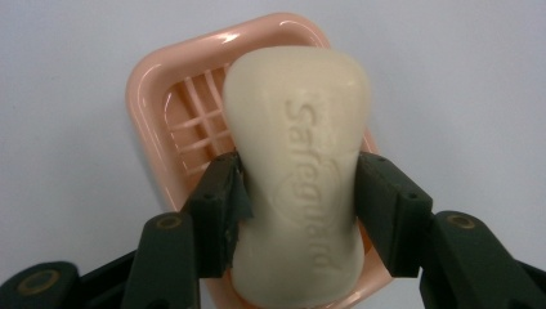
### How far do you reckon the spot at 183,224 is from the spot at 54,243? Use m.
0.097

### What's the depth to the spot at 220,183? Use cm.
7.6

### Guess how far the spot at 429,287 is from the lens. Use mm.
67

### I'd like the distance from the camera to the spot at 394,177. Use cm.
7.8

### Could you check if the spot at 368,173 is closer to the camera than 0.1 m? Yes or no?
Yes.

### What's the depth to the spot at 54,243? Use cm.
12.0

